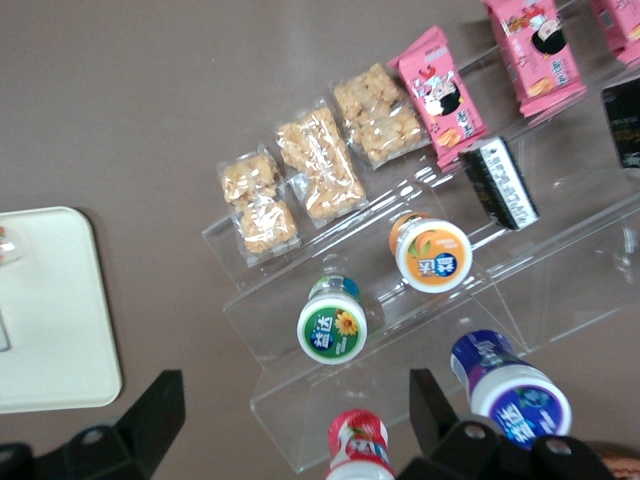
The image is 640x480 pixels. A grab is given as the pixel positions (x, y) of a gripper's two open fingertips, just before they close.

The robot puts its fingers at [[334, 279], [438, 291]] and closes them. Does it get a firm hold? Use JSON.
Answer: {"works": false, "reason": "finger_hits_object"}

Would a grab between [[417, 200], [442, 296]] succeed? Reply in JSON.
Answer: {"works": true}

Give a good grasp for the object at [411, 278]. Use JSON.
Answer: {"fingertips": [[394, 284], [460, 216]]}

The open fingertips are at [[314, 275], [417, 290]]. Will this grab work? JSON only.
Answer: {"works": false, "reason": "slips"}

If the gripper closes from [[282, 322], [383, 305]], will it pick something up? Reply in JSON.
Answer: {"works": true}

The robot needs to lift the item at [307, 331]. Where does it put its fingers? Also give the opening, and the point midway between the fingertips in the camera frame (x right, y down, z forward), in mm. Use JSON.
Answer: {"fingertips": [[290, 311], [376, 324]], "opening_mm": 76, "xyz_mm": [8, 67, 333]}

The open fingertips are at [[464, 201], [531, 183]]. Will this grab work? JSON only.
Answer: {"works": true}

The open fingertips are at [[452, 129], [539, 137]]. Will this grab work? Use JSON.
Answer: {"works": false, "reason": "slips"}

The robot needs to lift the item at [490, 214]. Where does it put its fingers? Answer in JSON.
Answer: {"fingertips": [[455, 206], [535, 163]]}

